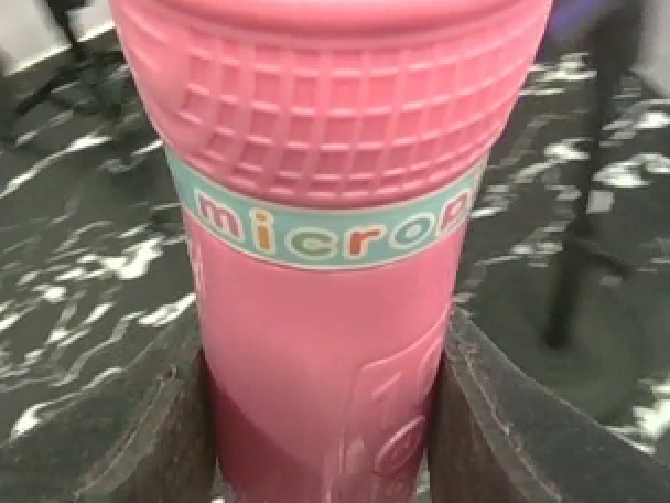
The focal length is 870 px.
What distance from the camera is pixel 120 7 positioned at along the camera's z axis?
2.86 inches

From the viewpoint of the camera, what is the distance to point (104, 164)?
683 millimetres

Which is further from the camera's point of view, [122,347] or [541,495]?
[122,347]

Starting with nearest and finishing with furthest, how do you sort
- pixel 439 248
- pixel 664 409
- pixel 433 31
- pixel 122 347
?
pixel 433 31, pixel 439 248, pixel 664 409, pixel 122 347

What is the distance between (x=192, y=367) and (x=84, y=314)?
1.726 feet

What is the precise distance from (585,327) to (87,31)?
50.0 centimetres

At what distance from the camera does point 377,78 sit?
6.9 centimetres

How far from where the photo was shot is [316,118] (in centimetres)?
7.2

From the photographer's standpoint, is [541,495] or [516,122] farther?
[516,122]

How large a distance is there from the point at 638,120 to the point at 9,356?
49.2cm

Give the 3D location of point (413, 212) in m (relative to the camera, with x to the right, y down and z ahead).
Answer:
(0.008, -0.004, 0.085)

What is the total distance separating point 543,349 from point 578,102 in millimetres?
223

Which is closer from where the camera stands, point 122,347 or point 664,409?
point 664,409

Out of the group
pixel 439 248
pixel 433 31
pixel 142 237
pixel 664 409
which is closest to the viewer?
pixel 433 31

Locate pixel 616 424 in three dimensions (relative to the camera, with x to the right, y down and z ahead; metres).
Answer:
(0.173, 0.106, 0.537)

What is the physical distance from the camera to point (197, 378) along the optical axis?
11.3 centimetres

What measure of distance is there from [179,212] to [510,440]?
582 mm

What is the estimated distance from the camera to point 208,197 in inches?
3.41

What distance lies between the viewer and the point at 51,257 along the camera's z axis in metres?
0.642

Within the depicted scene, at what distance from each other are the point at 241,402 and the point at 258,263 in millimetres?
29

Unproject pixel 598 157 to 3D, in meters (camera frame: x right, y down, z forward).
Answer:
(0.120, -0.043, 0.391)

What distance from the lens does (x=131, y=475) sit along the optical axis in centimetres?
7.8

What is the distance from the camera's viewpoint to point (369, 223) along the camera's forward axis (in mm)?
84
